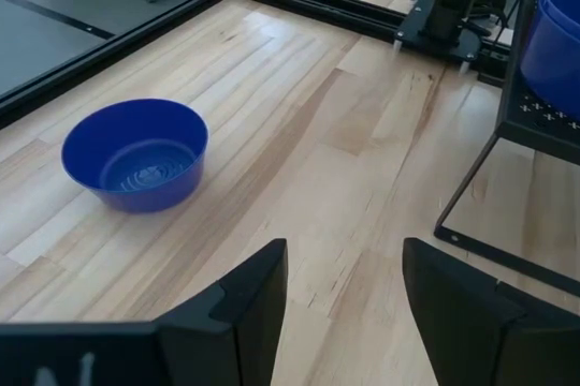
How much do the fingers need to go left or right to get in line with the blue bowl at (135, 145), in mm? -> 196 to the left
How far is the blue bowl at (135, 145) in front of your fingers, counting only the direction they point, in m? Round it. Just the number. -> 0.25
